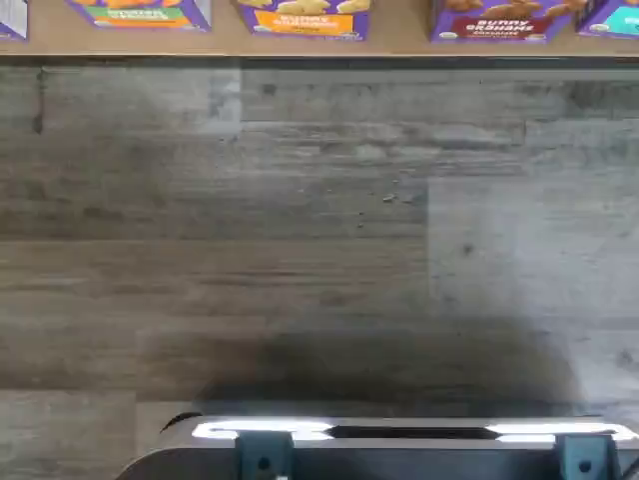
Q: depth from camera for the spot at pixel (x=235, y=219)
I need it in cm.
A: I'd say 79.9 centimeters.
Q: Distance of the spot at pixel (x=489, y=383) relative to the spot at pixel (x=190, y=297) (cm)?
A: Estimated: 41.1 centimeters.
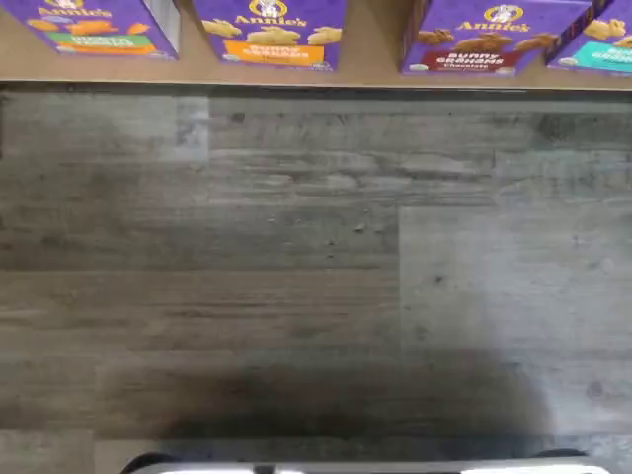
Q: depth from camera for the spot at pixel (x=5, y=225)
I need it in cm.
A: I'd say 76.2 centimeters.
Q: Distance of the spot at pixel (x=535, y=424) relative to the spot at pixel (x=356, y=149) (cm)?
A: Estimated: 42.3 centimeters.
